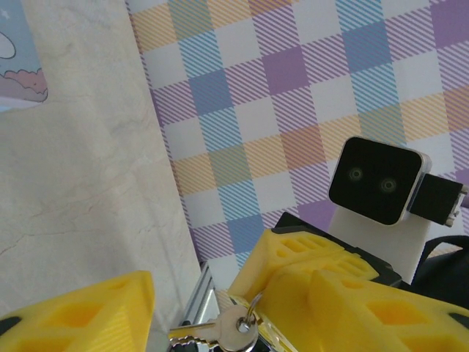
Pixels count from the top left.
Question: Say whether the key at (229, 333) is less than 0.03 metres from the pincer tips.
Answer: yes

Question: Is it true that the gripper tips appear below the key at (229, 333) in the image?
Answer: no

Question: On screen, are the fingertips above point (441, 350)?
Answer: yes

